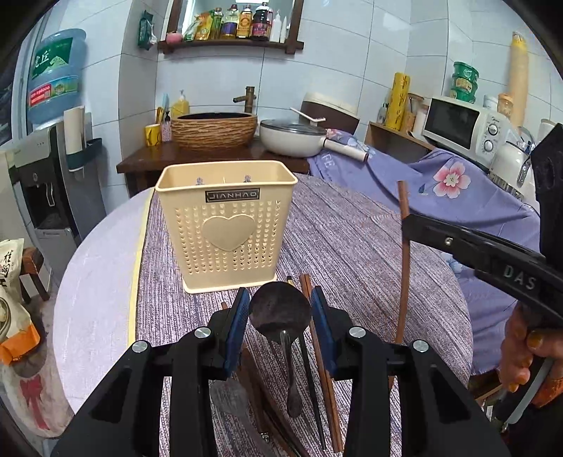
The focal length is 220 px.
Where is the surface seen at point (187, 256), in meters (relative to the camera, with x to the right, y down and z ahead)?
(-0.109, 0.023, 0.234)

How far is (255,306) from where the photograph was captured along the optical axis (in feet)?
0.373

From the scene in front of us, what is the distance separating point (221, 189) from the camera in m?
0.193

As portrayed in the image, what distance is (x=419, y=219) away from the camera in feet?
0.399

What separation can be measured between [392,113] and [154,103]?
1.340m

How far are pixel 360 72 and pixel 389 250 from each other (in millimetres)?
1168

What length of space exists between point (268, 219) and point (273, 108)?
42.15 inches

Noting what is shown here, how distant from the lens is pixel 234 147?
816 mm

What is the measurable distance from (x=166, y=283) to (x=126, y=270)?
8.4cm

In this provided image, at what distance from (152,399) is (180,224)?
0.179 meters

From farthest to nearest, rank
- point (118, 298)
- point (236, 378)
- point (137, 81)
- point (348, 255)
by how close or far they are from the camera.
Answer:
point (137, 81) > point (348, 255) > point (118, 298) > point (236, 378)

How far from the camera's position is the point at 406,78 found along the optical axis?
809mm

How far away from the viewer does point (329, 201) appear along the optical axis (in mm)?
542

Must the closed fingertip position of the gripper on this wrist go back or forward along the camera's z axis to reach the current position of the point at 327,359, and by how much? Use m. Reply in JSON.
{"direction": "back", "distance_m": 0.057}

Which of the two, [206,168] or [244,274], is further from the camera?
[244,274]

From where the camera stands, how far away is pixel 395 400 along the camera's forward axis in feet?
0.550

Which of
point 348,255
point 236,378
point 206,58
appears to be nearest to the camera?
point 236,378

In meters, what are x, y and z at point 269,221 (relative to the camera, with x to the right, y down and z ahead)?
(-0.013, -0.016, 0.234)

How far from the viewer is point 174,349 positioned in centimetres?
6.9

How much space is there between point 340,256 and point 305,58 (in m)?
1.132

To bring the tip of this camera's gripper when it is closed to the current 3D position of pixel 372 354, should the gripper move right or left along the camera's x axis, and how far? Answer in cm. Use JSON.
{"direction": "right", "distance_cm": 3.3}

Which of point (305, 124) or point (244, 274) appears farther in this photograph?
point (305, 124)

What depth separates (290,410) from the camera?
0.315ft

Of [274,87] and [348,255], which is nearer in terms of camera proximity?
[348,255]

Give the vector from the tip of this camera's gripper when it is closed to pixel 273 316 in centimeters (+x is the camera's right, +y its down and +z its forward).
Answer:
(-0.4, 0.8, -1.9)

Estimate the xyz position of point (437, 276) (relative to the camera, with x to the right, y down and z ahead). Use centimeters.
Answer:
(31.6, 8.1, 34.8)

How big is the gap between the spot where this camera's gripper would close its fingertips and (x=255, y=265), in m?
0.148
